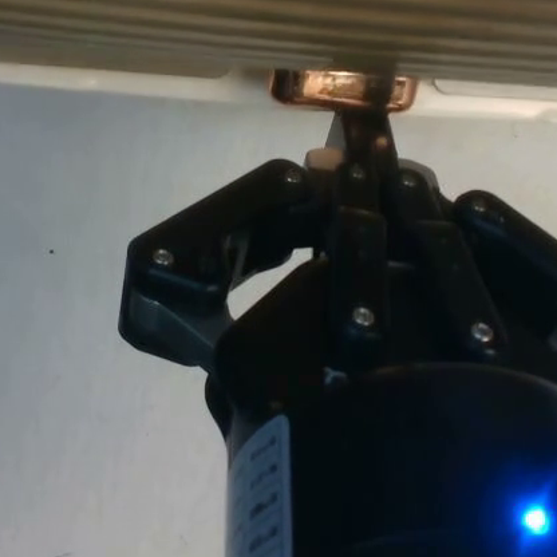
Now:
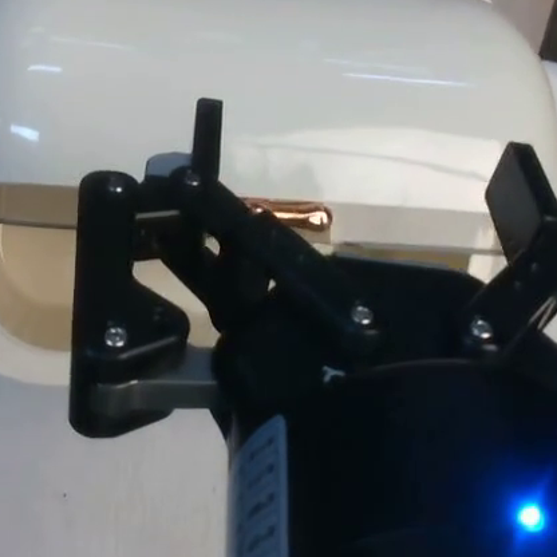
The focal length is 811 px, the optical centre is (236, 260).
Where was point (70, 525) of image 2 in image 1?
[61, 295]
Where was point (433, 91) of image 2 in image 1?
out of view
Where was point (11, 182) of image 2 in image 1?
out of view
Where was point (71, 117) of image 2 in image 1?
out of view
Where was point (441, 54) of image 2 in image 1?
out of view
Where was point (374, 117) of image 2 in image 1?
out of view
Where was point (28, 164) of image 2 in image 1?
out of view
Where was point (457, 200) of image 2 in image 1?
out of view
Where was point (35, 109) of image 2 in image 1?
out of view
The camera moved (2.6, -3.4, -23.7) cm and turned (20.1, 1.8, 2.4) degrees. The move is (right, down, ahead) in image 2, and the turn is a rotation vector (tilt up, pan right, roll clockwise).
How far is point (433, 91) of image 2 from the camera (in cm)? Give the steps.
Match in image 1: out of view, so can't triangulate
Estimated depth ≈ 38.1 cm
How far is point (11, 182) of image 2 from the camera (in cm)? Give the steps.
Match in image 1: out of view, so can't triangulate
Estimated depth ≈ 35.1 cm
